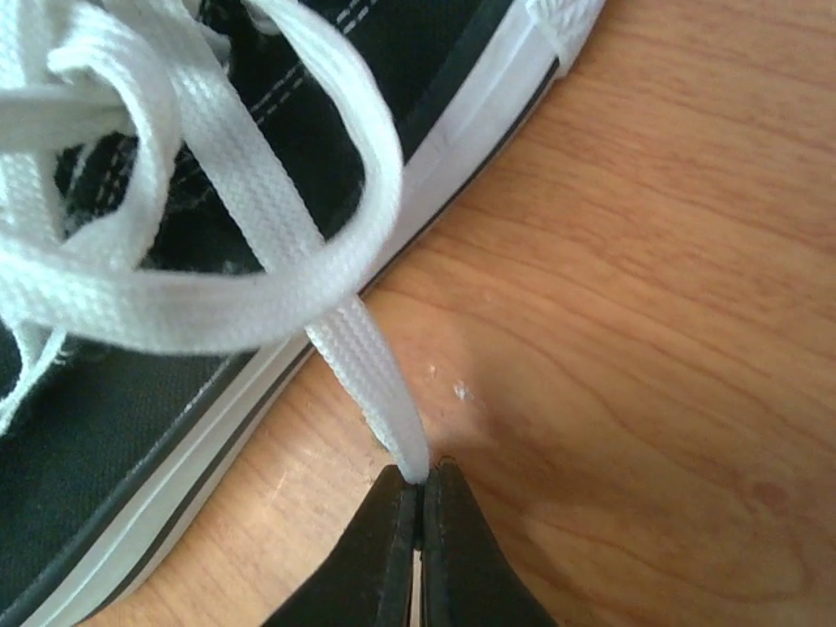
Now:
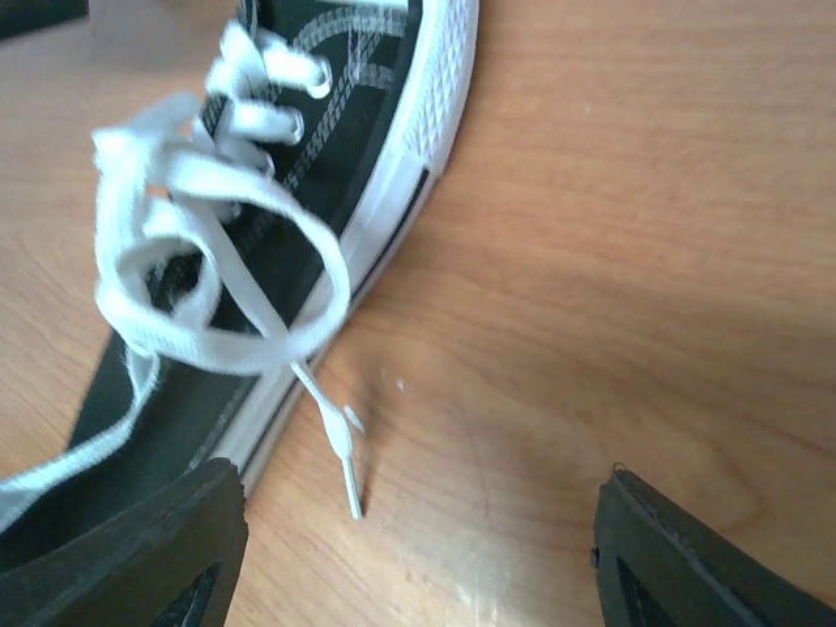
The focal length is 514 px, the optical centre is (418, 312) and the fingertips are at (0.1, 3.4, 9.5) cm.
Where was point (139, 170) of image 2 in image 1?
out of view
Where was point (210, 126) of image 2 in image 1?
out of view
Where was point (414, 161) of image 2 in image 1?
[547, 42]
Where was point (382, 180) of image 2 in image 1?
[495, 64]
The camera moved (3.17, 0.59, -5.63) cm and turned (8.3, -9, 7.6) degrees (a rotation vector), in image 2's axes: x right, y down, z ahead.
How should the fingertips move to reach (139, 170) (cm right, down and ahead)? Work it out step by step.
In image 1: out of view, so can't triangulate
Estimated depth ~ 11.6 cm
Right of the camera = (x - centre x) * depth / focal length = (139 - 418) * 11.6 / 514 = -6.3 cm
Down from the camera = (y - centre y) * depth / focal length = (170 - 312) * 11.6 / 514 = -3.2 cm
From the fingertips = (right, down, depth) - fingertips = (-6.3, -3.2, 11.6) - (0.1, 3.4, 9.5) = (-6.4, -6.6, 2.1) cm
Between the fingers? no
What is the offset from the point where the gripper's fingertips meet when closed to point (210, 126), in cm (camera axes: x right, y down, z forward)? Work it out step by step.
In image 1: out of view, so can't triangulate
Estimated depth ~ 14.5 cm
Right of the camera = (x - centre x) * depth / focal length = (210 - 418) * 14.5 / 514 = -5.9 cm
Down from the camera = (y - centre y) * depth / focal length = (126 - 312) * 14.5 / 514 = -5.2 cm
From the fingertips = (right, down, depth) - fingertips = (-5.9, -5.2, 14.5) - (0.1, 3.4, 9.5) = (-6.0, -8.6, 5.0) cm
Between the fingers? no
